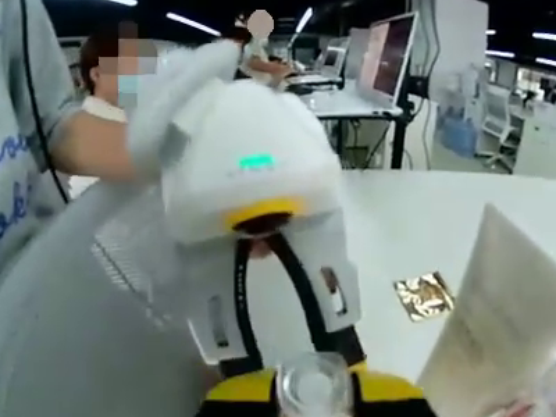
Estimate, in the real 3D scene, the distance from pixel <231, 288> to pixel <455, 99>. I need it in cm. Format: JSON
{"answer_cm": 432.1}
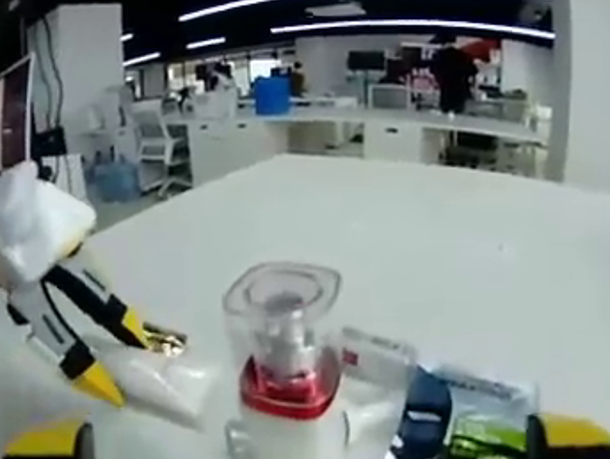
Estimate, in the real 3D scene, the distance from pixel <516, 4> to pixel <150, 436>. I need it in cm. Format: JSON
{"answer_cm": 610.1}
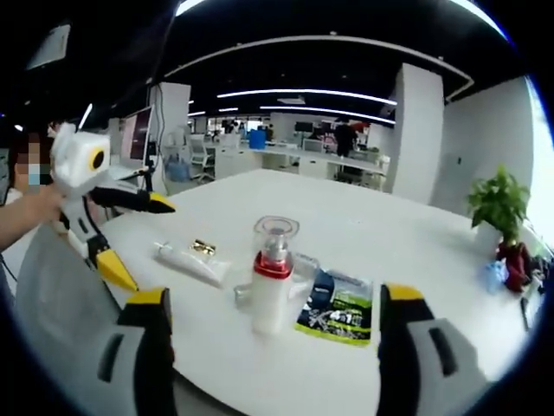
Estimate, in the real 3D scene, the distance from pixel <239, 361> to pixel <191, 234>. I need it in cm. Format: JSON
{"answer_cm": 34.1}
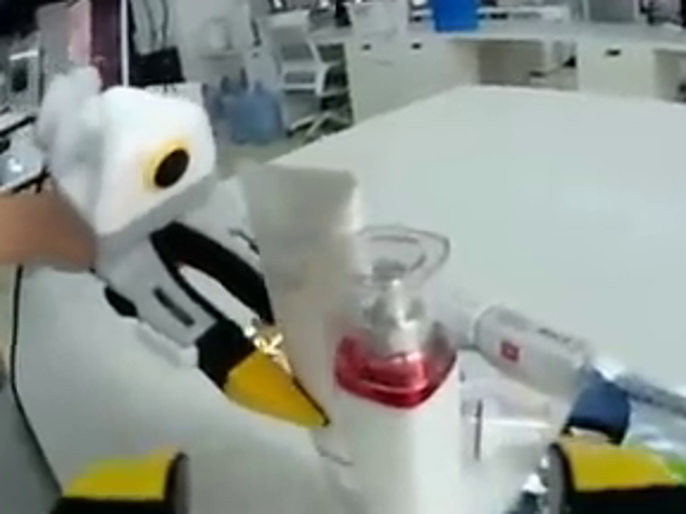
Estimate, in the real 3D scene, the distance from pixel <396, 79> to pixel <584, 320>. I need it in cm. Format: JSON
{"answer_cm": 279.6}
